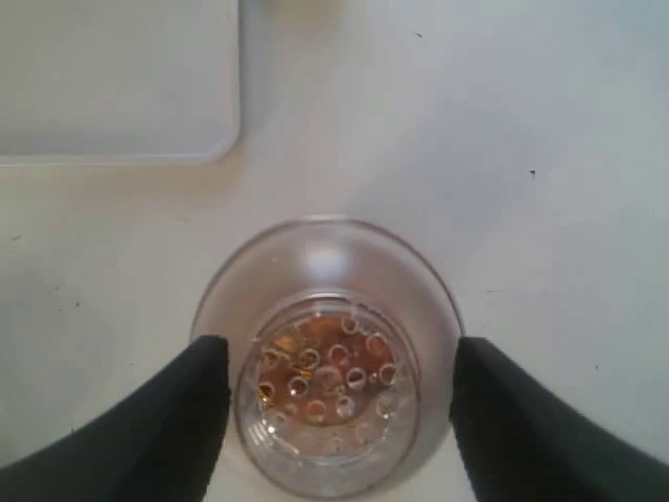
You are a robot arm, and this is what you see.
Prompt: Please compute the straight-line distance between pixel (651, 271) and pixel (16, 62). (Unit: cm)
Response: Around 43.5 centimeters.

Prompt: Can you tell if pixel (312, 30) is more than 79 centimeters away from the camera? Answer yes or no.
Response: No.

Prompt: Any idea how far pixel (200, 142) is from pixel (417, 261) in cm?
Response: Around 16.1 centimeters.

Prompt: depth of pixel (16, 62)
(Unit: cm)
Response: Around 34.0 centimeters.

